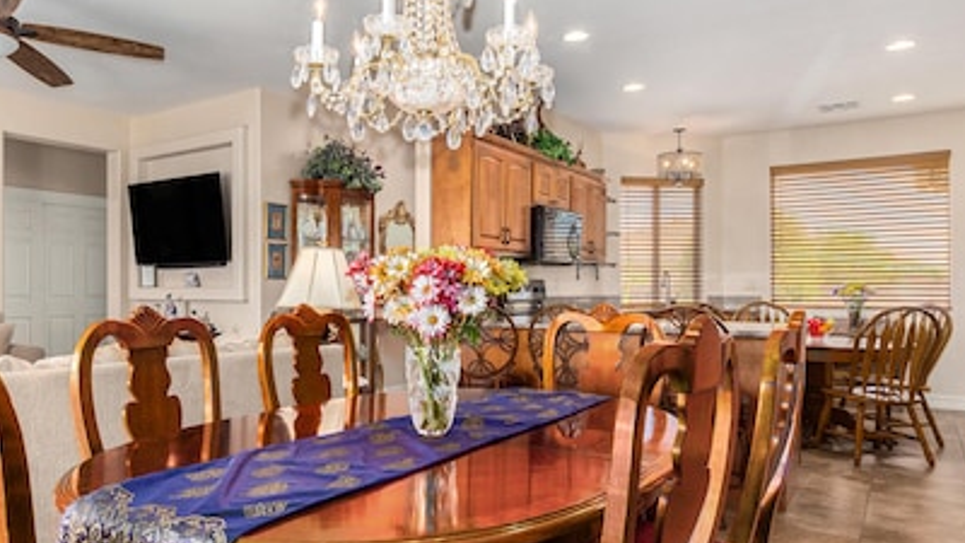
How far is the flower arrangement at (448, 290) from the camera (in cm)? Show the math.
Edges: (350, 280), (525, 273)
Real size: about 37.5 cm
Size in the image = sqrt((525 - 350)^2 + (280 - 273)^2) = 175 px
Focal length: about 750 px
Distance from the camera = focal length * real size / size in the image = 750 * 37.5 / 175 = 160.7 cm
